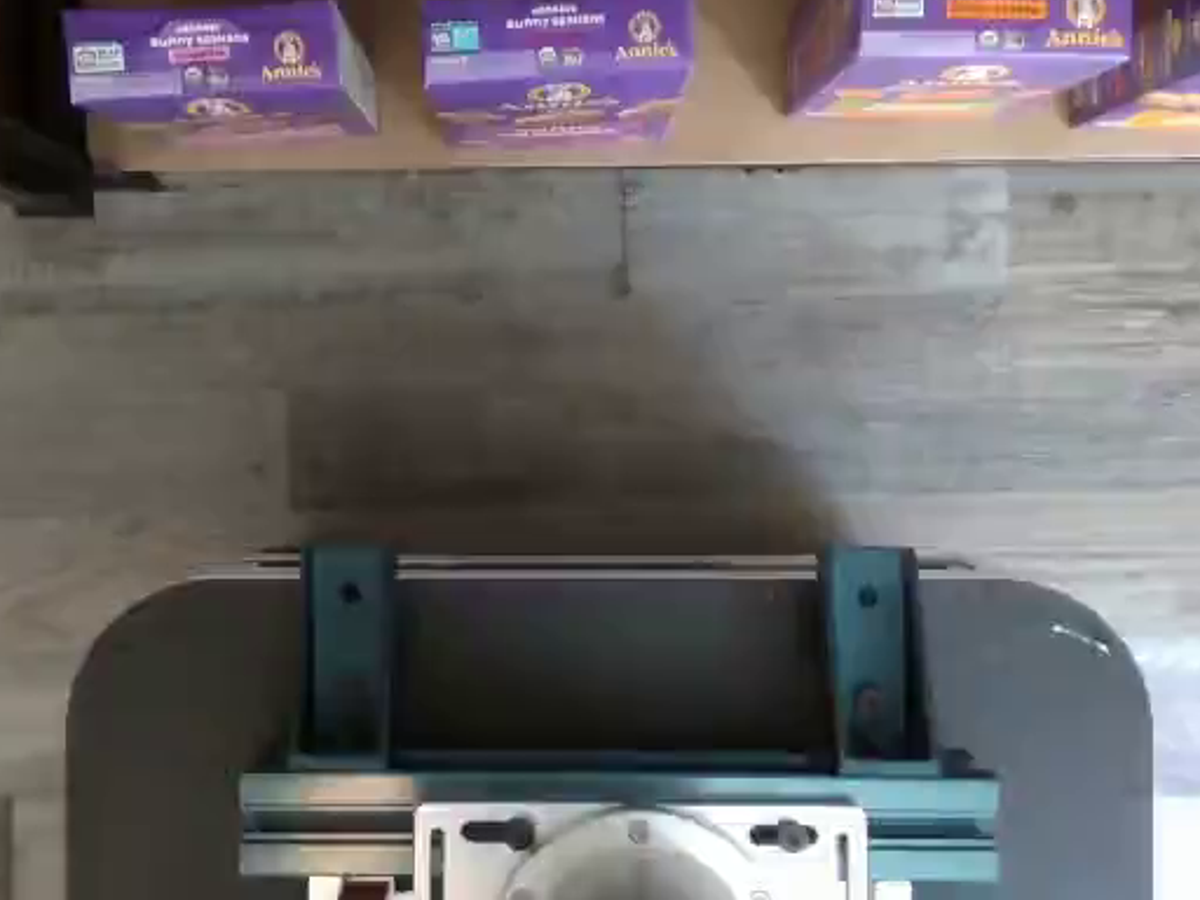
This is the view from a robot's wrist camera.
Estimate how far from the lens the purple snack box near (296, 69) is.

Around 0.731 m

